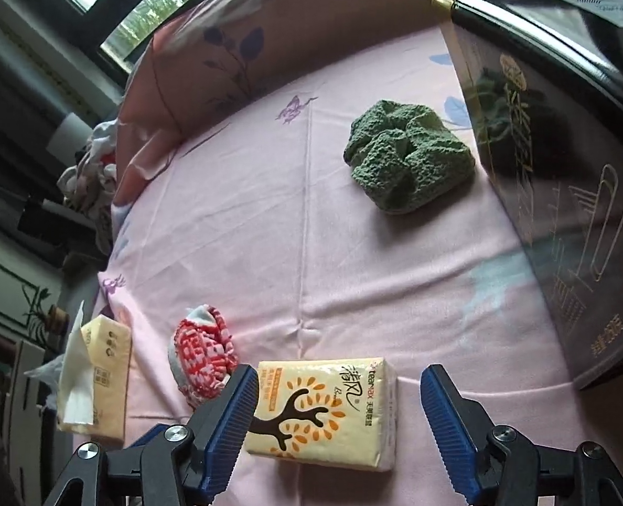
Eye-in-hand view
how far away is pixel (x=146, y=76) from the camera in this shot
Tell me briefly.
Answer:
Somewhere near 49 cm.
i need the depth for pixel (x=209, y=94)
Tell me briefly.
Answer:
Roughly 52 cm from the viewpoint.
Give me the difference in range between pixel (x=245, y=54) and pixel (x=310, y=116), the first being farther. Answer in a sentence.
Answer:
Pixel (x=245, y=54) is farther by 12 cm.
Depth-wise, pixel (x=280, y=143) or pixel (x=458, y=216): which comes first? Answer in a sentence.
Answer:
Pixel (x=458, y=216) sits closer.
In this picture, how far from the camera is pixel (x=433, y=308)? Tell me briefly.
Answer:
Estimated at 16 cm.
